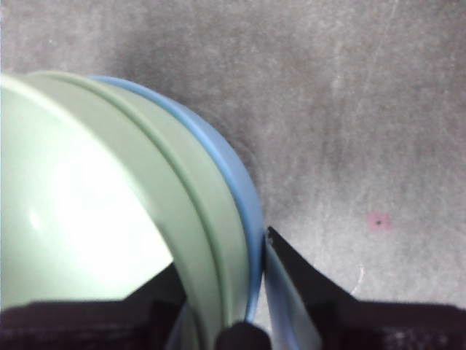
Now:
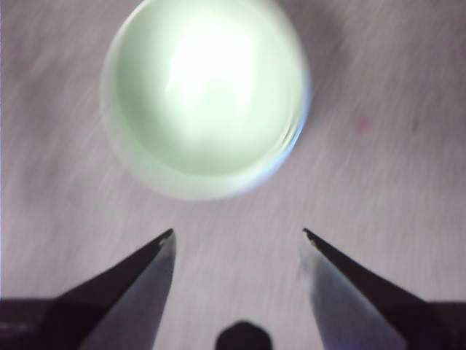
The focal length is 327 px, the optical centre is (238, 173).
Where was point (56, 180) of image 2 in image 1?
out of view
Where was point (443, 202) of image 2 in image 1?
out of view
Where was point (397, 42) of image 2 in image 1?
[422, 80]
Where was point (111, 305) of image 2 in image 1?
on the gripper
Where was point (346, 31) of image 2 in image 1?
[333, 67]
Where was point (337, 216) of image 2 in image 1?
out of view
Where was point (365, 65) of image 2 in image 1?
[369, 123]
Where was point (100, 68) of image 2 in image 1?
out of view
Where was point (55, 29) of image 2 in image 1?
out of view
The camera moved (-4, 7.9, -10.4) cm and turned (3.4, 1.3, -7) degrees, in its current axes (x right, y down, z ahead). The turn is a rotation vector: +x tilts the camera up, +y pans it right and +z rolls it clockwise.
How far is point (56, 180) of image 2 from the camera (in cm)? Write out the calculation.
Match in image 1: out of view, so can't triangulate
Depth ~ 35.0 cm
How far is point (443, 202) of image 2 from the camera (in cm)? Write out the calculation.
Match in image 1: out of view, so can't triangulate
Depth ~ 24.6 cm
